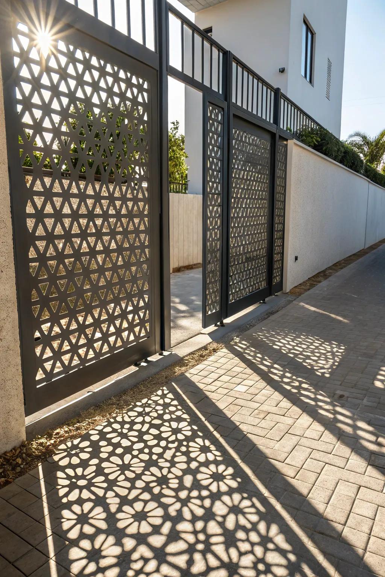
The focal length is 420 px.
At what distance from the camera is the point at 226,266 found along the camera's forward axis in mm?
5516

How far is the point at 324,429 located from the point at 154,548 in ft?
5.22

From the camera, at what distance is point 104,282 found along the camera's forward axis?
343 cm

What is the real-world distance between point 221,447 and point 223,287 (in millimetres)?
2981

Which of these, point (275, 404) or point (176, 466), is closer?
point (176, 466)

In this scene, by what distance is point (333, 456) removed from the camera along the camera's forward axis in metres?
2.70

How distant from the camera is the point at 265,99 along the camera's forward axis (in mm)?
6551

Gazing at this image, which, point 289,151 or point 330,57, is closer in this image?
point 289,151

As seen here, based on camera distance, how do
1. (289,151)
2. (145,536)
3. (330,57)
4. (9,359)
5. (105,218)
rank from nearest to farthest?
(145,536) → (9,359) → (105,218) → (289,151) → (330,57)

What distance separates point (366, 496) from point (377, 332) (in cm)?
346

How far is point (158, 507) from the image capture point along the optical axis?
2.20 m

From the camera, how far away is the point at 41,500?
7.37 feet

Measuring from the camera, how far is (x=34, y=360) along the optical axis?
278 cm

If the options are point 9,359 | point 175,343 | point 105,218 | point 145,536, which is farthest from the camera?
point 175,343

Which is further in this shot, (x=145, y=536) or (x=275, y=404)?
(x=275, y=404)

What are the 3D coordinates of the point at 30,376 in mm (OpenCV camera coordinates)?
(-1058, 575, 2768)

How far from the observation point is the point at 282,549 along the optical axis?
1.93m

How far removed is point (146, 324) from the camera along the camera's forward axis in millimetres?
4090

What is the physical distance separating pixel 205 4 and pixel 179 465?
1367cm

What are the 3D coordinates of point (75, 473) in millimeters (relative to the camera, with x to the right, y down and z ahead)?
(-682, 1082, 2479)

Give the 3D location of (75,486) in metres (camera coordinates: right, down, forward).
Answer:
(-0.65, 1.10, 2.36)

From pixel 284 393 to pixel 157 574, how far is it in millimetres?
2093

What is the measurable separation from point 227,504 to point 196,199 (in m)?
9.20
